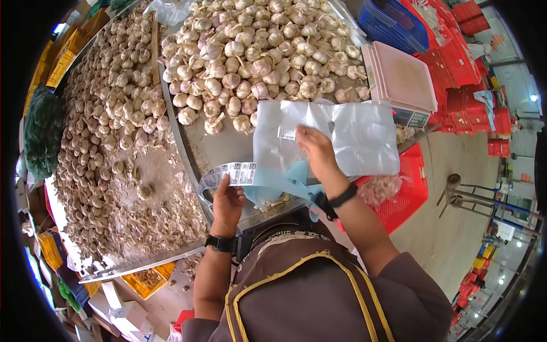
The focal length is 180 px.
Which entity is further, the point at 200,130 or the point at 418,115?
the point at 418,115

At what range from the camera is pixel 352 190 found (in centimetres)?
36.3

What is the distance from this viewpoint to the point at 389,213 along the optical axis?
1038 mm

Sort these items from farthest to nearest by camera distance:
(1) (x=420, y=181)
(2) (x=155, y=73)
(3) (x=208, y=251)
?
(1) (x=420, y=181) > (2) (x=155, y=73) > (3) (x=208, y=251)

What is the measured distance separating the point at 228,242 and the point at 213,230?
45mm

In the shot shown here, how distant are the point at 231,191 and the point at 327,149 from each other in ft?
0.861

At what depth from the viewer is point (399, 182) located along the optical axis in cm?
105.6

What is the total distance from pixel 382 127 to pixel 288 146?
1.062 feet

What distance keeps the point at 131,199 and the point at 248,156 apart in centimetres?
48.8

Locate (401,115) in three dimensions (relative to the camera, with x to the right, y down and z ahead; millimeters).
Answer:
(456, -218, 541)

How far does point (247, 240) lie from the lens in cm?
37.5

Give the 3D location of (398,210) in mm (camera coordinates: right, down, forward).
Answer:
(817, 273, 1034)

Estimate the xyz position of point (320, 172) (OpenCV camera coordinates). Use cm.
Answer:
(8.0, 0.1, 37.7)

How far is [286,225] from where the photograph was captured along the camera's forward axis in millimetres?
491

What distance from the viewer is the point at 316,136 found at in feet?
1.281

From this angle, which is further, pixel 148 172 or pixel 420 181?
pixel 420 181

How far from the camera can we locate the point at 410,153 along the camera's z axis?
92.8 centimetres

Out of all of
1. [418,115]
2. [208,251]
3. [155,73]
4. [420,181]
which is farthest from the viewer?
[420,181]

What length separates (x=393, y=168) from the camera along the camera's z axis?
0.504m

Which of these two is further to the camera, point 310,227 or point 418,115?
point 418,115

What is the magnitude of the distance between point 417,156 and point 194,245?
4.216 ft

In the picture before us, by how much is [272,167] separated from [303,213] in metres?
0.168

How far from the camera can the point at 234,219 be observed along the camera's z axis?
1.277 ft
